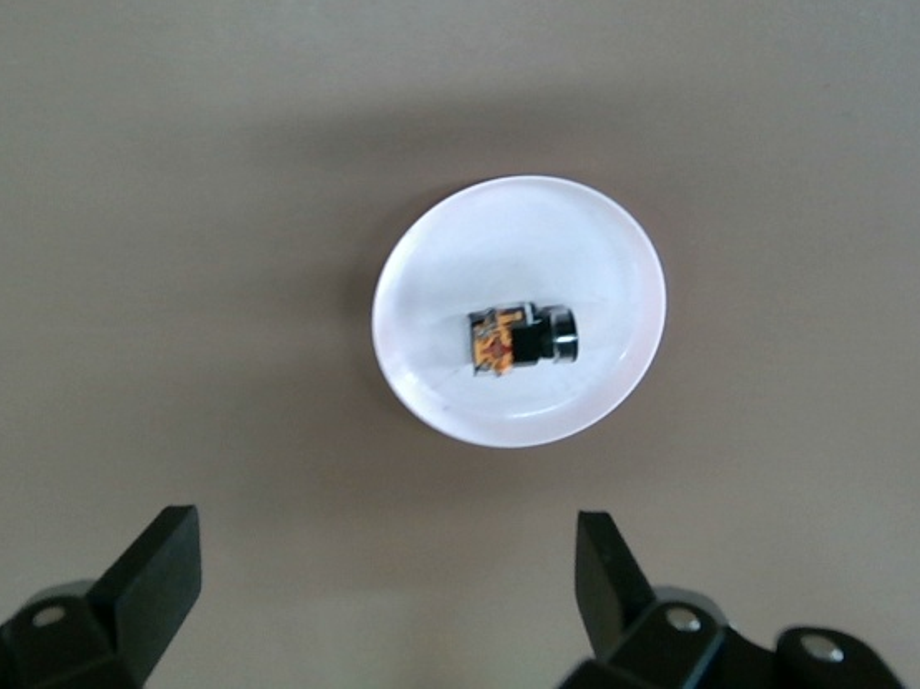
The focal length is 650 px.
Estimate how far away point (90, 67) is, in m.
0.36
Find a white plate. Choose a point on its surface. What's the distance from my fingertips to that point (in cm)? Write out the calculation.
Where the fingertips would meet: at (393, 527), depth ~ 16.4 cm
White plate: at (515, 239), depth ~ 40.4 cm
Forward = object depth - fingertip depth = 40.4 - 16.4 = 24.0 cm
Right of the fingertips ~ 6.1 cm
Down from the fingertips ~ -9.3 cm
Straight-line distance = sqrt(forward**2 + right**2 + down**2) = sqrt(24.0**2 + 6.1**2 + (-9.3)**2) = 26.5 cm
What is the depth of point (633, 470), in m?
0.47
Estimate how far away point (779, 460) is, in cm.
47.7
